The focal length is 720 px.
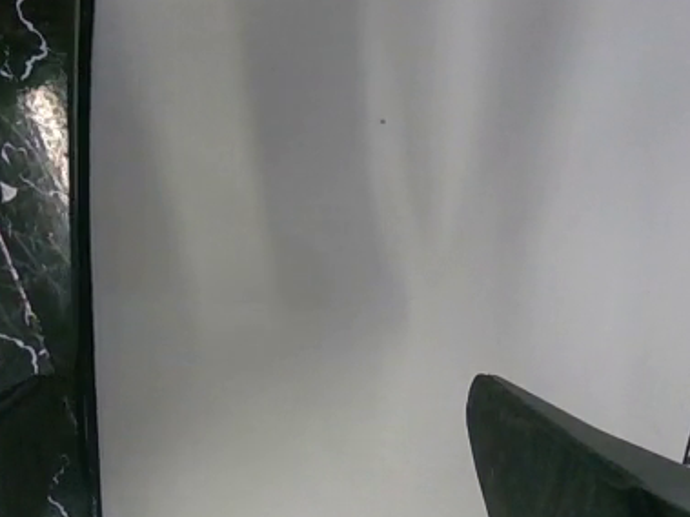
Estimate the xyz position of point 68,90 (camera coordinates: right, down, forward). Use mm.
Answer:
(-87, -53, 219)

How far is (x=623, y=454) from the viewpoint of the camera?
10.2cm

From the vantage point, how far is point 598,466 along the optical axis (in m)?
0.096

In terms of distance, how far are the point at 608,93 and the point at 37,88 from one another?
0.565ft

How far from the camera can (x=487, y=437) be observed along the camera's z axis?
0.140 metres

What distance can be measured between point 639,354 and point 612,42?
10.3 cm

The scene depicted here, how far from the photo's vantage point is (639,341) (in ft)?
0.815

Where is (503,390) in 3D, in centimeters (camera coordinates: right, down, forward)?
(2.9, 2.5, 13.4)

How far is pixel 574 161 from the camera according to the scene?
0.723ft

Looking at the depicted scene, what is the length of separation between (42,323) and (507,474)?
0.608 ft

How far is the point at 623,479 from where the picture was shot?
3.61 inches

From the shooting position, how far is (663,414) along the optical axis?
26.0 cm

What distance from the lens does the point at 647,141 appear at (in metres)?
0.226

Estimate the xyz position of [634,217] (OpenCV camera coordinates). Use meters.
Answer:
(0.090, -0.012, 0.233)

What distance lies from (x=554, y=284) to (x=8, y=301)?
187 mm

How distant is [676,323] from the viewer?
0.251 metres
